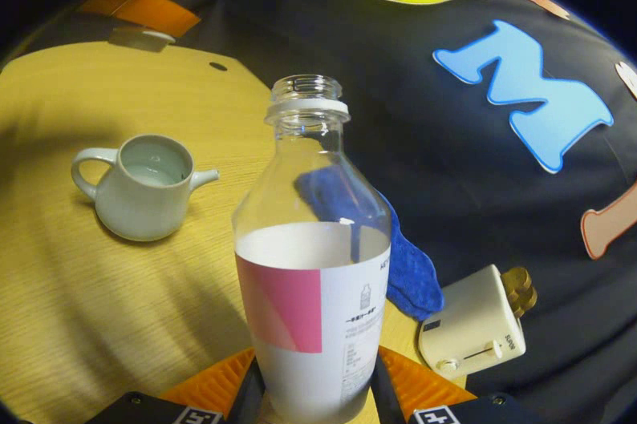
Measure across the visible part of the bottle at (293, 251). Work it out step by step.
Actual size ≈ 5.0 cm
Edges: (235, 251), (389, 251)
Size in pixels = 389 − 235 = 154 px
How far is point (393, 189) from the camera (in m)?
0.468
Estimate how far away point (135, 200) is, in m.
0.144
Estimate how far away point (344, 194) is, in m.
0.075
